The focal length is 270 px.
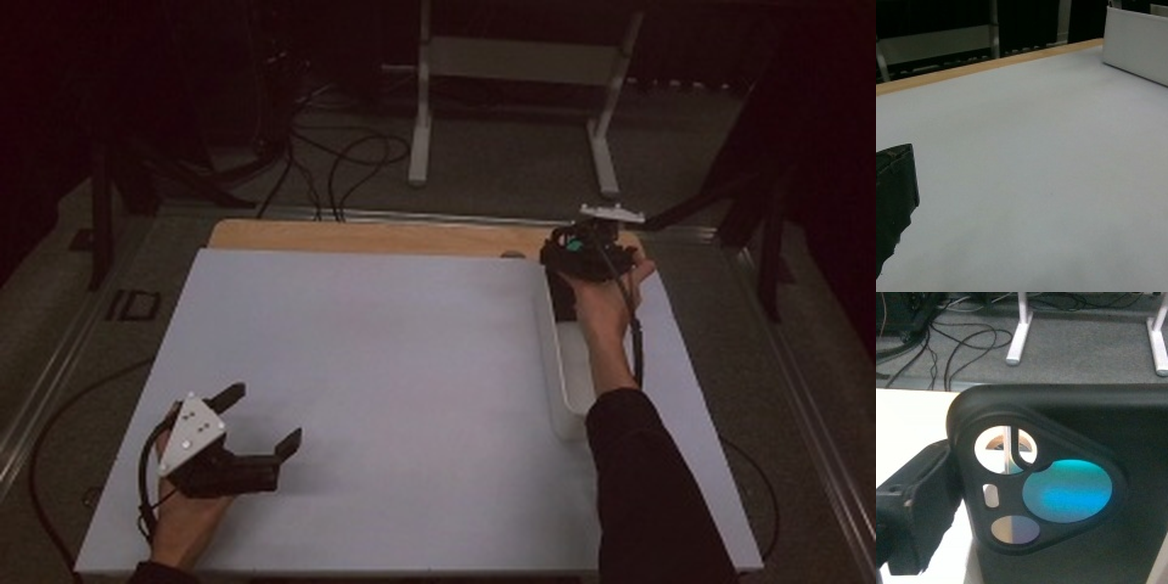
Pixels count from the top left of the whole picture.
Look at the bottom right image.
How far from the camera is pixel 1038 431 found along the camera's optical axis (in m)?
0.074

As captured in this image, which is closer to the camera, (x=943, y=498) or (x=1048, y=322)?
(x=943, y=498)

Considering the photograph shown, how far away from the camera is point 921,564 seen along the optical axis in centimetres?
7.2

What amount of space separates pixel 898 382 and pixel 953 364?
0.891 ft

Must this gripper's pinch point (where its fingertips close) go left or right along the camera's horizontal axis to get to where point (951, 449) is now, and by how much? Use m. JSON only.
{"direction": "left", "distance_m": 0.040}

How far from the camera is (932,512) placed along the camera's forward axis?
0.075 meters

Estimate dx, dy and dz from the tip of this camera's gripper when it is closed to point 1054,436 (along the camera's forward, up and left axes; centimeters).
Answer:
(-3.7, 0.7, 0.9)

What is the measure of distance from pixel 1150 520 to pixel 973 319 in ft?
5.663

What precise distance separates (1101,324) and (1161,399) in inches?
64.84

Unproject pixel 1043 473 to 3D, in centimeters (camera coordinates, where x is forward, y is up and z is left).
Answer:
(8.2, -1.1, -0.7)

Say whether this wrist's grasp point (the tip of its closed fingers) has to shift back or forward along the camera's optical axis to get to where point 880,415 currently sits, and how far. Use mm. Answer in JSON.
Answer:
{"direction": "forward", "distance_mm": 208}

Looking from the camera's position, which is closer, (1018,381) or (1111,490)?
(1111,490)

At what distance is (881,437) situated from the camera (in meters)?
0.285

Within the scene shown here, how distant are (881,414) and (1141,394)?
0.318m

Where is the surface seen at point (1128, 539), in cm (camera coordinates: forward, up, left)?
(9.4, -3.7, -3.9)

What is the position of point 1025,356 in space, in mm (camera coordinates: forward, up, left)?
(1371, 419, -19)

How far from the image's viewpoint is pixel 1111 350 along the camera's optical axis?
4.472 feet

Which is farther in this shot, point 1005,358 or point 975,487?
point 1005,358

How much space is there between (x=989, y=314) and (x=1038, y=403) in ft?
5.736

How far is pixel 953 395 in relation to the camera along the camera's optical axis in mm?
339

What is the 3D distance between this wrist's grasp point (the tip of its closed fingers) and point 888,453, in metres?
0.213

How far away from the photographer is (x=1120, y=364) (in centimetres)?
129.4

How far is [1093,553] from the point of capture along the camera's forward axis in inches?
3.85

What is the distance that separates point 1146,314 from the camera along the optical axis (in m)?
1.557

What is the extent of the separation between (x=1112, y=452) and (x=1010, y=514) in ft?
0.133

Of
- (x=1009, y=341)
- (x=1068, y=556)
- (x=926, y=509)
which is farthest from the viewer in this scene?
(x=1009, y=341)

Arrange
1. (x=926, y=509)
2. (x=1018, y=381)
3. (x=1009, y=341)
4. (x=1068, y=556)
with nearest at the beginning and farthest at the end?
(x=926, y=509), (x=1068, y=556), (x=1018, y=381), (x=1009, y=341)
